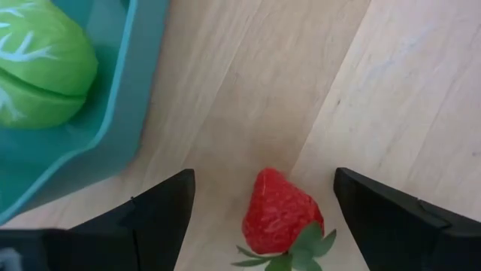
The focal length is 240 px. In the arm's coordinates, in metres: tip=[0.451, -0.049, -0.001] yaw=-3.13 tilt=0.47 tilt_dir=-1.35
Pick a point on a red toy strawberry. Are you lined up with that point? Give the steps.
Red toy strawberry: at (282, 223)
Going straight down, the gripper lands at: (265, 178)
Error right in the picture ≈ 0.006 m
Error up in the picture ≈ -0.014 m
Picture right, in the arm's axes = (cos(yaw), sin(yaw)) = (cos(-3.13), sin(-3.13)) = (-1.000, -0.012)
Picture up, in the arm's axes = (-sin(yaw), cos(yaw)) = (0.012, -1.000)
Move = error right × picture right + error up × picture up = 0.006 × (-1.000, -0.012) + (-0.014) × (0.012, -1.000) = (-0.006, 0.014) m
Goal = tip + move = (0.451, -0.049) + (-0.006, 0.014) = (0.445, -0.035) m
Distance to move = √((-0.006)² + 0.014²) = 0.015 m
Lined up (within 0.02 m)? 0.015 < 0.02, so yes
